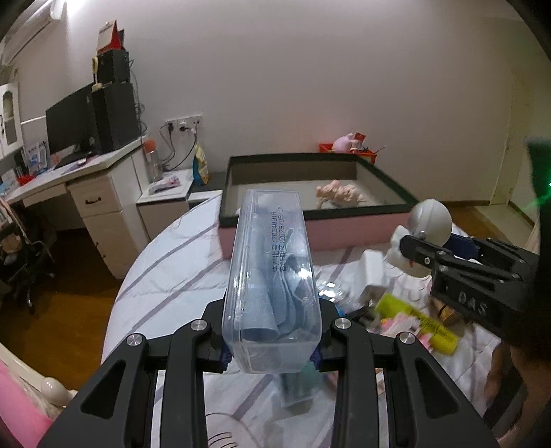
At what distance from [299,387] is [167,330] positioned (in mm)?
131

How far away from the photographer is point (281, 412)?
4.55 inches

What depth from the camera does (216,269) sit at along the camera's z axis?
0.796 feet

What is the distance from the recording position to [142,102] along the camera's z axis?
100.9cm

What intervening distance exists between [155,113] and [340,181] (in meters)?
1.22

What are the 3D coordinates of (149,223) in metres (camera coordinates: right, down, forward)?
(-0.691, -0.003, 1.063)

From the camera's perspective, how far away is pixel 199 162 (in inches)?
44.22

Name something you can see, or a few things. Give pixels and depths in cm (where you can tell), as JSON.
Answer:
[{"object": "clear plastic case", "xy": [271, 276]}, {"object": "white charger", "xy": [373, 272], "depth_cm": 19.3}]

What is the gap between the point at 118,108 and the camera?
79.6 centimetres

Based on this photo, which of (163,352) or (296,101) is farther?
(296,101)

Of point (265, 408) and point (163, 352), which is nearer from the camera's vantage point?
point (163, 352)

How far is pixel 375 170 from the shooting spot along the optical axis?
1.235ft

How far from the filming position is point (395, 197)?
320 millimetres

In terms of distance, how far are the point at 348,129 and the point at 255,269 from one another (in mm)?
1488

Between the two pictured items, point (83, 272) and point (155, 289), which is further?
point (83, 272)

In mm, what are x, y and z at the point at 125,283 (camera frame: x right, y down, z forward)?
(-184, 73, 215)

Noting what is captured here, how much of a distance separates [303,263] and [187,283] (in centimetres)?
18.6

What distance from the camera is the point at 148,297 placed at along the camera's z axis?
0.20m
